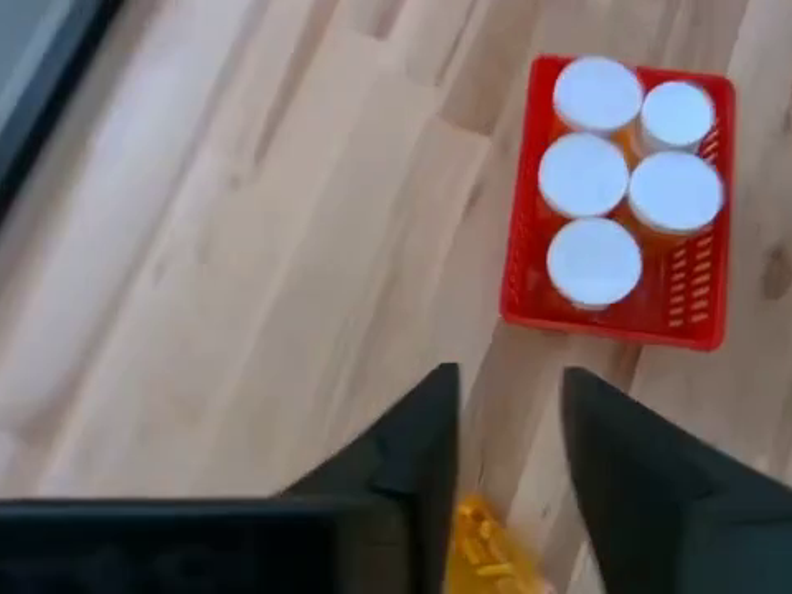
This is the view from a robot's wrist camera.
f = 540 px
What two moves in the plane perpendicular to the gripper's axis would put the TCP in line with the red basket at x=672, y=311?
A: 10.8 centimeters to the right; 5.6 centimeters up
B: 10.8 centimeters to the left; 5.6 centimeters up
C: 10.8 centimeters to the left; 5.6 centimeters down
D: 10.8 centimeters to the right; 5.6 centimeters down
D
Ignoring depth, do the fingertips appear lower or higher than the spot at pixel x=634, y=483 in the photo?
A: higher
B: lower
A
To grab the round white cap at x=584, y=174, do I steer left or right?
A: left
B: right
B
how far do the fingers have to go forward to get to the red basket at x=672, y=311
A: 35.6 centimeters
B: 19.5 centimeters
B
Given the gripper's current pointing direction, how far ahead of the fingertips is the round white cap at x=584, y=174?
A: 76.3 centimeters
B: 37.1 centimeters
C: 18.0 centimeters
C
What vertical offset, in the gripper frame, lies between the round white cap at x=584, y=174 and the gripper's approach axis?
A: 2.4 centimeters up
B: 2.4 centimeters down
A
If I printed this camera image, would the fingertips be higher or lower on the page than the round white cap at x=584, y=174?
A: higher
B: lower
B
